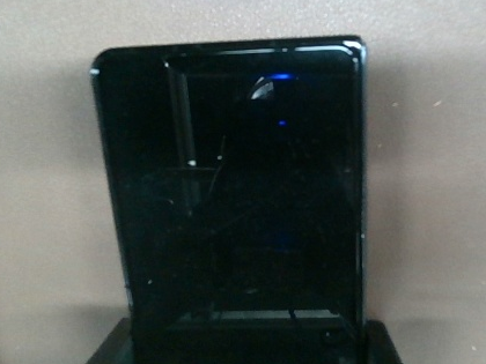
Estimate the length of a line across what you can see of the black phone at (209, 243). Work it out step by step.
Actual span ≈ 6.9 cm
Opposite edges: (119, 243), (362, 243)
Span in the image = 362 − 119 = 243 px
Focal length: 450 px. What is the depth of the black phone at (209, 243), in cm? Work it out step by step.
Distance = focal length × actual span / span in the image = 450 × 6.9 / 243 = 12.8 cm
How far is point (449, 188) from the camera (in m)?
0.133
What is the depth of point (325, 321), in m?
0.133
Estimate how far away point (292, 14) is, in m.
0.123
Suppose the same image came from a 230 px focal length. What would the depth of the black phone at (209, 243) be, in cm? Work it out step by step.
Distance = focal length × actual span / span in the image = 230 × 6.9 / 243 = 6.5 cm
